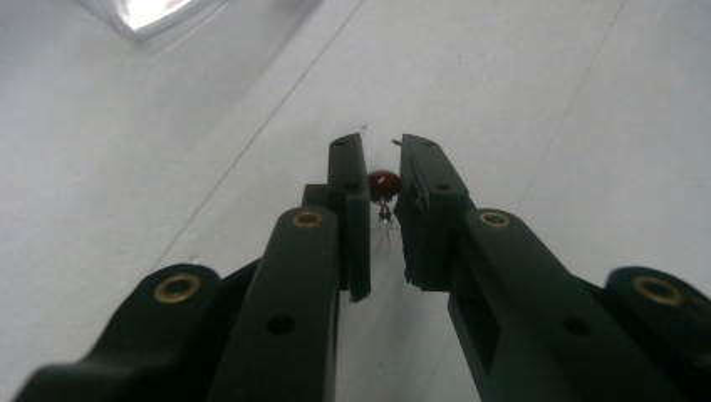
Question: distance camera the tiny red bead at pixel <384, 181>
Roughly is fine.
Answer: 0.11 m

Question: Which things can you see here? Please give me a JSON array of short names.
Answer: ["dark gripper", "reddish-brown bead with a metal pin", "shiny rounded object", "pale surface"]

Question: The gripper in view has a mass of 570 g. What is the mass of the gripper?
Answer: The gripper has a mass of 570 g.

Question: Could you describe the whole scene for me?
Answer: A dark two-fingered gripper reaches in over a pale grey-white surface marked with faint lines. Between its fingertips is a small, glossy reddish-brown bead with a thin metal piece attached. Part of a shiny, rounded object shows at the top left.

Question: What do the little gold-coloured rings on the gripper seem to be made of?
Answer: Brass-like metal

